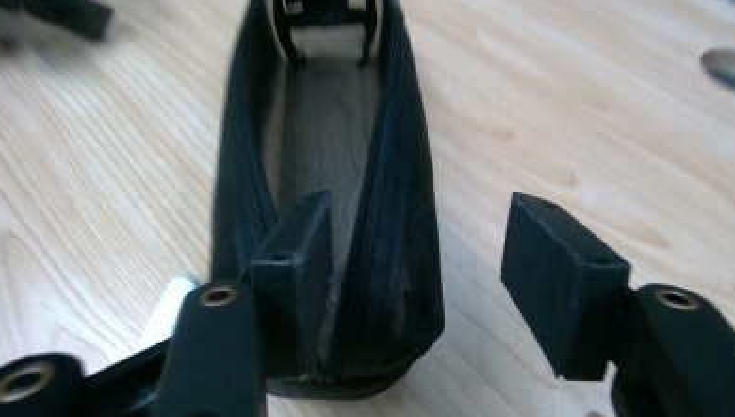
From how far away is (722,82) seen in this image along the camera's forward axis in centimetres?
26.1

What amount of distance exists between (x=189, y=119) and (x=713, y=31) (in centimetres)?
36.7

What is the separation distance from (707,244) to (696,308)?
0.168 meters

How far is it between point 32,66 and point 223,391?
11.65 inches

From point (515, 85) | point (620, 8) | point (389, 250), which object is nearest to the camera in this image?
point (389, 250)

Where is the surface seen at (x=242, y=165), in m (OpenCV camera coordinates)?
(-0.036, -0.012, 0.118)

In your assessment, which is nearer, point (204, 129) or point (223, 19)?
point (204, 129)

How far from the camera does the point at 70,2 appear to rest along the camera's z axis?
0.241 m

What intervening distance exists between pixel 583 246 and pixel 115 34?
31.0 centimetres

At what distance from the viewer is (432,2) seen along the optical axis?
30.2 centimetres

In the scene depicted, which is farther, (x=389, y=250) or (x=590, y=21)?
(x=590, y=21)

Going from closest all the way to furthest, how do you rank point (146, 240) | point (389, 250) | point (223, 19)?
point (389, 250) < point (146, 240) < point (223, 19)

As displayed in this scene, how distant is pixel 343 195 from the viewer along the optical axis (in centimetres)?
20.2

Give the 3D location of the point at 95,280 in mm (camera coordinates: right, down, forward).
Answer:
(-116, 31, 177)

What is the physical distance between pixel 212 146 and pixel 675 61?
0.995ft

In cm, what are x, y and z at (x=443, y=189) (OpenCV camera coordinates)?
(3.9, -1.0, 20.6)

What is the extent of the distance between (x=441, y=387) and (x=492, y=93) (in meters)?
0.173

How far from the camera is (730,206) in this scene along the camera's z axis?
0.667 feet

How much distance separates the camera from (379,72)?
9.74 inches

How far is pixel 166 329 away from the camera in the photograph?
159 mm

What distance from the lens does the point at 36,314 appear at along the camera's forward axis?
0.552 ft

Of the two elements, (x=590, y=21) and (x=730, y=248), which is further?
(x=590, y=21)

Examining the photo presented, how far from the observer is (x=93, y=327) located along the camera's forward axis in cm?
16.6
